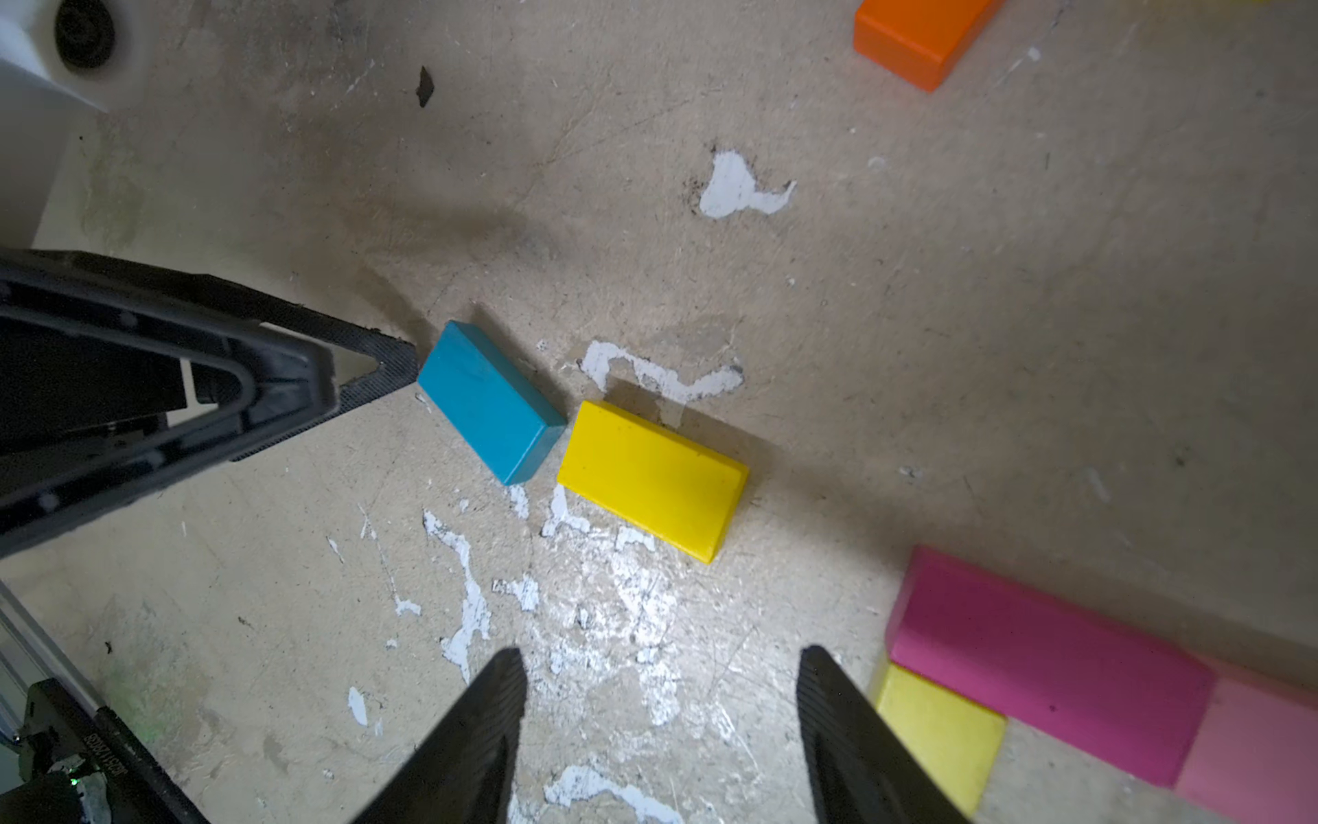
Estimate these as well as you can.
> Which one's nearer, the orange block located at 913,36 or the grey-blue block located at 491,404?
orange block
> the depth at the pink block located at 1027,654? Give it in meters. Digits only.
0.115
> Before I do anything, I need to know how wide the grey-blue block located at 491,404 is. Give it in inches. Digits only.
1.3
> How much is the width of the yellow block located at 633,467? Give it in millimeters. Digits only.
31
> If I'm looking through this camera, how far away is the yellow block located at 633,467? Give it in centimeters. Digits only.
15.4
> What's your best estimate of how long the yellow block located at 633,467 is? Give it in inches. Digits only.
2.4
